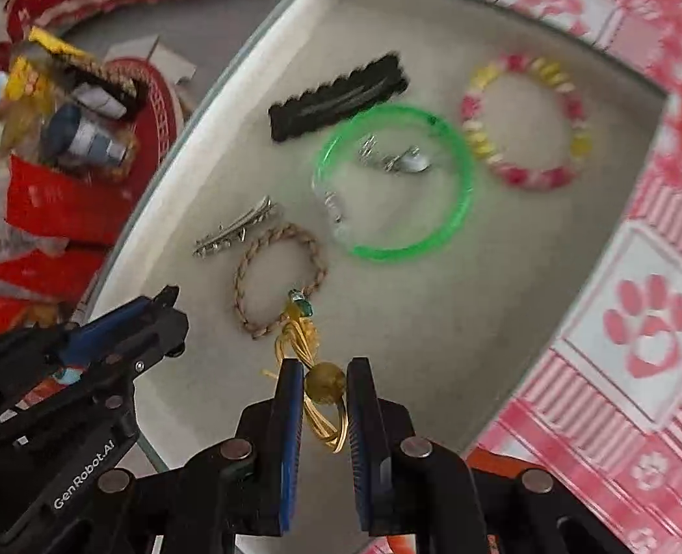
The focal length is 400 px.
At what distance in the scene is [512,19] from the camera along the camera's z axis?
0.151 metres

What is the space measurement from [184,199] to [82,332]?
0.356 ft

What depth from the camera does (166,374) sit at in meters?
0.228

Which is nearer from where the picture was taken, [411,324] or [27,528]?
[27,528]

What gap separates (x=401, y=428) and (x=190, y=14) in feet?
4.832

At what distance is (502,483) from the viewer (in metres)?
0.068

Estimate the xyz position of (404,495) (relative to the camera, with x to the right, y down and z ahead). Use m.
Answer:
(0.013, 0.042, 0.069)

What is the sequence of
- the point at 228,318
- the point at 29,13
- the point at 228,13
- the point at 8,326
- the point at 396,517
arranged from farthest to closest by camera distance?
the point at 29,13
the point at 228,13
the point at 8,326
the point at 228,318
the point at 396,517

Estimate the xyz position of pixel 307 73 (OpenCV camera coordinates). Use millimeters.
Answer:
(-19, -123, 219)

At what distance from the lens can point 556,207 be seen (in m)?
0.158

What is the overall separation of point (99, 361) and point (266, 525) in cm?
11.9

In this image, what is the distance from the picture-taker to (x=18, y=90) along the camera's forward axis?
50.0 cm

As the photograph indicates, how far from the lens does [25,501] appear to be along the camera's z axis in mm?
76

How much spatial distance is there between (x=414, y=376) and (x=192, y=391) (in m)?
0.130

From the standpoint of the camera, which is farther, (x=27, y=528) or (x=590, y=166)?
(x=590, y=166)

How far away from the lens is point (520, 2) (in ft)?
0.586

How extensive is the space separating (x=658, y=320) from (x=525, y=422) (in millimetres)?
78

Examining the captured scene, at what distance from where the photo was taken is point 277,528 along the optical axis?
0.061m

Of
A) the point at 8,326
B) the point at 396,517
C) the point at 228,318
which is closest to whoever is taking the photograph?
the point at 396,517

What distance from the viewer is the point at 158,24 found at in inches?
45.53

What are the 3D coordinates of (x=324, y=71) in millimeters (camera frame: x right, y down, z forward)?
(-9, -121, 214)

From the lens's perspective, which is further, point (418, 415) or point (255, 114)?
point (255, 114)

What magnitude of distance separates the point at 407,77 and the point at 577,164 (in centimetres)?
9.8
